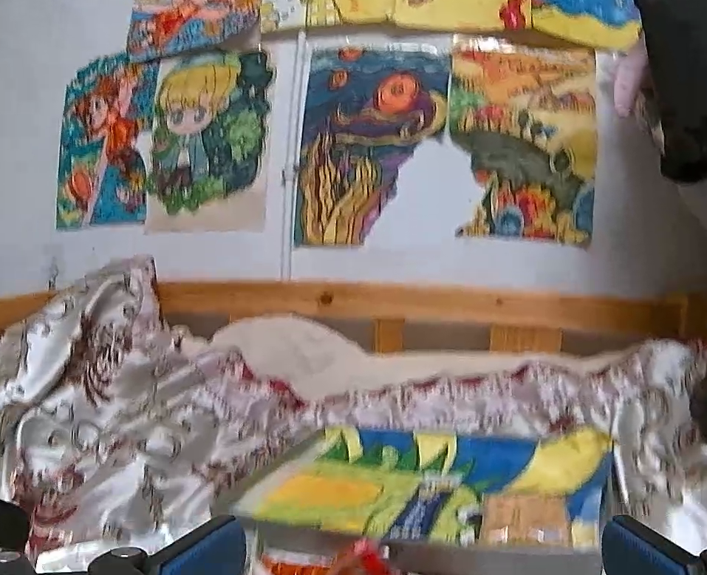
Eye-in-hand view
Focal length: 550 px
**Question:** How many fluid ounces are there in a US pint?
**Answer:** 16 fluid ounces.

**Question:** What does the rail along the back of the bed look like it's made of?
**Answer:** It looks like it's made of wood.

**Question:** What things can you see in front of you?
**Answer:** I can see colourful pictures on a wall, a wooden bed rail, a patterned bedspread, a shallow painted box and my dark gripper tips.

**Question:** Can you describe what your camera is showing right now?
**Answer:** I see a bed with a shiny patterned cover and a colourful shallow box on it, with bright coloured-in pictures stuck to the wall behind.

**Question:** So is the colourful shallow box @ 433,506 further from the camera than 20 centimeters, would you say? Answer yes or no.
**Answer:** yes

